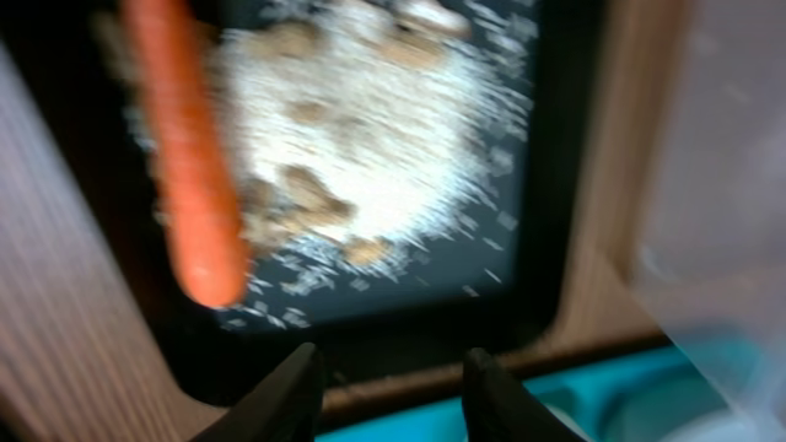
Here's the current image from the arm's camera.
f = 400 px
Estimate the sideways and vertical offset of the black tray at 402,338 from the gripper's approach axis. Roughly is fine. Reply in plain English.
You'd move 1 centimeter to the right and 9 centimeters down.
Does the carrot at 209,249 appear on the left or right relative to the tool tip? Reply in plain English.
Left, no doubt.
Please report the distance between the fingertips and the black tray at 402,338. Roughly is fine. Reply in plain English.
14 centimeters away.
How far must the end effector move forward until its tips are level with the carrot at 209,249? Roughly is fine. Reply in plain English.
Approx. 7 centimeters.
